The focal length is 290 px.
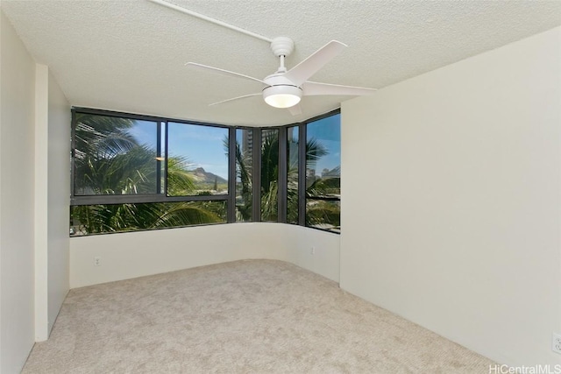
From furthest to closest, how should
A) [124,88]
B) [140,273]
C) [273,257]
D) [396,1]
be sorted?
[273,257] > [140,273] > [124,88] > [396,1]

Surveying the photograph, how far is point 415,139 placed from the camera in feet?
8.79

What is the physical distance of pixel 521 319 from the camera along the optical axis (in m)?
2.01

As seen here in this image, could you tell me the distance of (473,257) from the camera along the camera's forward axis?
2.26 metres

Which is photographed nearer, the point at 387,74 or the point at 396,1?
the point at 396,1

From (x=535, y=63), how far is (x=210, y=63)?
88.8 inches

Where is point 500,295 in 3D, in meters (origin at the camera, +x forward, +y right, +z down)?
(2.11, 1.58, 0.78)

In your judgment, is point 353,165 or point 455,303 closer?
point 455,303

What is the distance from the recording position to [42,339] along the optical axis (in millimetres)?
2375

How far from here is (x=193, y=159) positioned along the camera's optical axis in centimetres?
461

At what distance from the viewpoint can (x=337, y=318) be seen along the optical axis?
279 cm

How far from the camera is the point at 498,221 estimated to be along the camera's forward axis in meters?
2.12

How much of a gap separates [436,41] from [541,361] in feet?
7.26

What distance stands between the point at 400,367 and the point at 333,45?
213cm

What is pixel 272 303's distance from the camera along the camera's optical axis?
312 cm

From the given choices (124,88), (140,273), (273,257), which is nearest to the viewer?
(124,88)

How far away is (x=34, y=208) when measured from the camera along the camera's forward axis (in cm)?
234

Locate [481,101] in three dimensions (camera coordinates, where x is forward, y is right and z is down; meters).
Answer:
(2.20, 1.51, -0.64)

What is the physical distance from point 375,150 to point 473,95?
102cm

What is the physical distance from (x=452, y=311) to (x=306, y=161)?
8.86ft

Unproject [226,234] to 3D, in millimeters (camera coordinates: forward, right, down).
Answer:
(4730, -867, 761)

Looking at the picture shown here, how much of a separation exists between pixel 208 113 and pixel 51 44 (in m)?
2.07

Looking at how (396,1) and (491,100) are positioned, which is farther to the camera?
(491,100)
